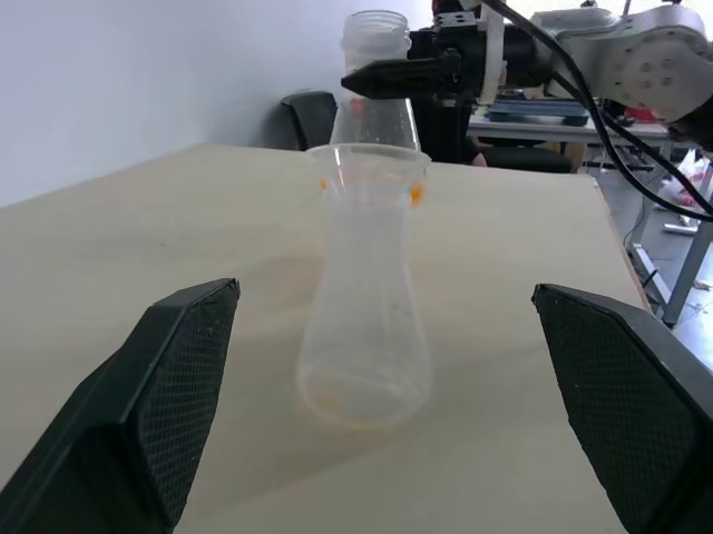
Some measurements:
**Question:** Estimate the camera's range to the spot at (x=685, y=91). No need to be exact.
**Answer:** 28 cm

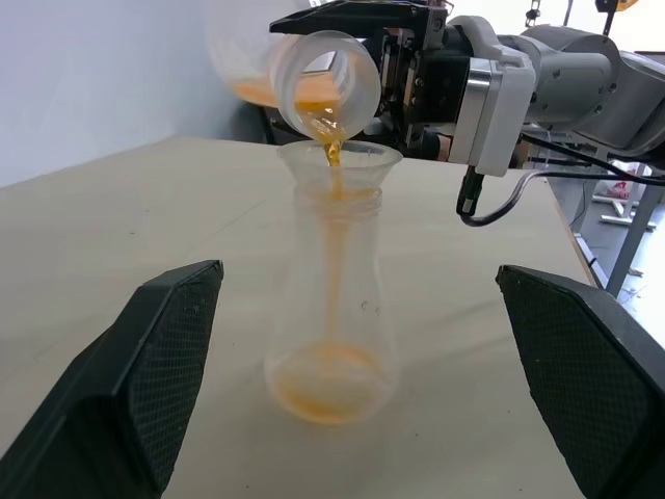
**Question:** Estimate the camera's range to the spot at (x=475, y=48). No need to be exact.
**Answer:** 19 cm

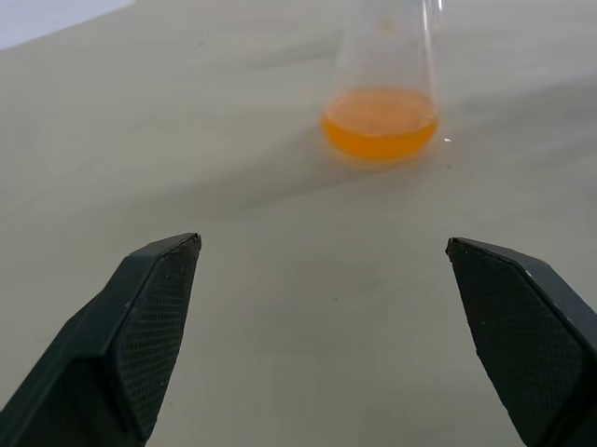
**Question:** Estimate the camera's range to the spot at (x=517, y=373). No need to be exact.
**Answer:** 7 cm

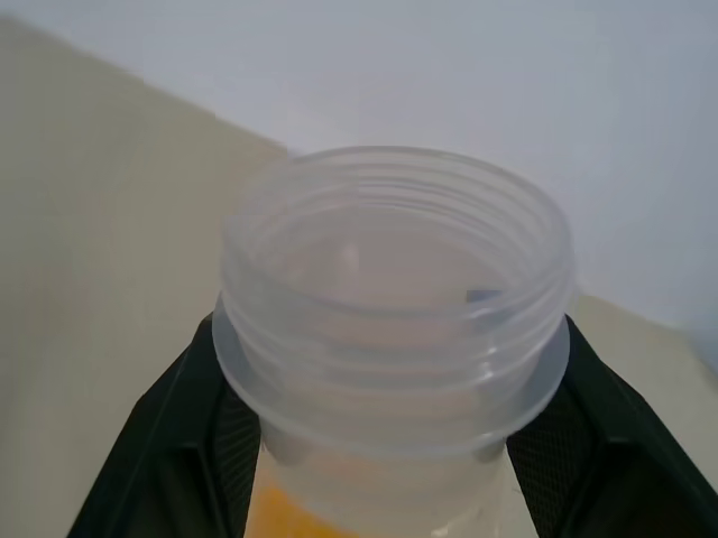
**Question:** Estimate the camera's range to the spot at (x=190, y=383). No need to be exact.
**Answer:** 6 cm

